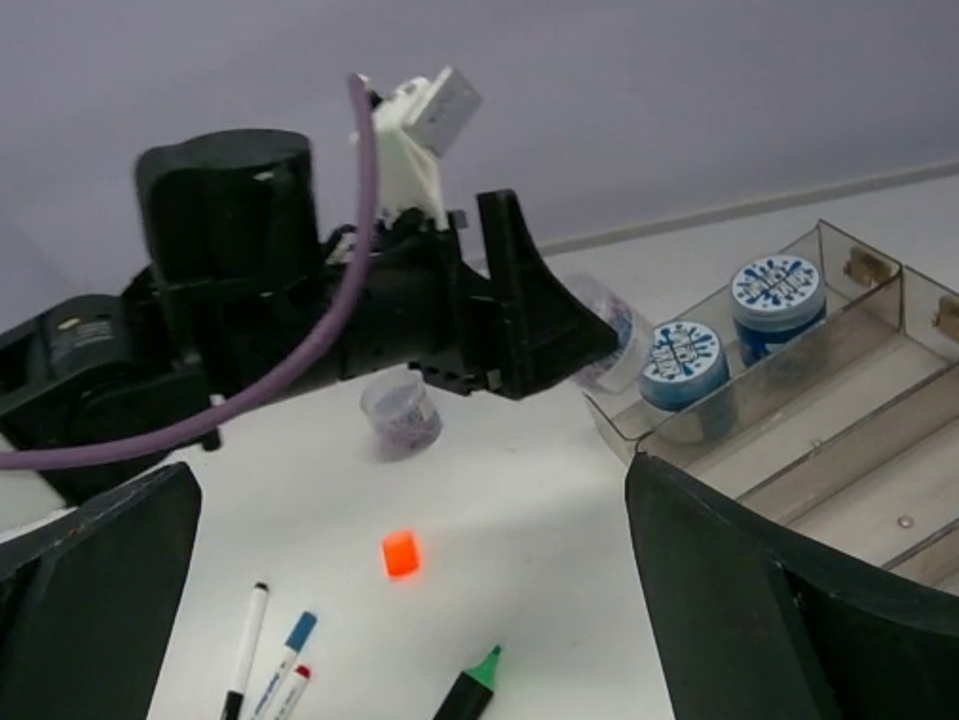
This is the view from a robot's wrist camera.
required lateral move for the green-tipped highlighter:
right
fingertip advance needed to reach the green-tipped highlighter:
7.3cm
